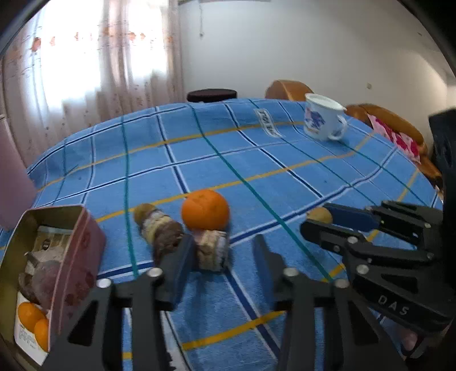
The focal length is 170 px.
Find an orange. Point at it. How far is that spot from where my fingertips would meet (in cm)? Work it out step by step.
Where the fingertips would meet: pixel (222, 240), depth: about 13.1 cm
Orange: pixel (205, 207), depth: about 15.3 cm
Forward = object depth - fingertip depth = 15.3 - 13.1 = 2.2 cm
Right of the fingertips: about -1.6 cm
Down from the fingertips: about -2.4 cm
Straight-line distance = sqrt(forward^2 + right^2 + down^2) = sqrt(2.2^2 + (-1.6)^2 + (-2.4)^2) = 3.6 cm
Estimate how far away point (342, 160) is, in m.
0.28
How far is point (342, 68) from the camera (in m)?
1.58
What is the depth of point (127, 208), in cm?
19.5
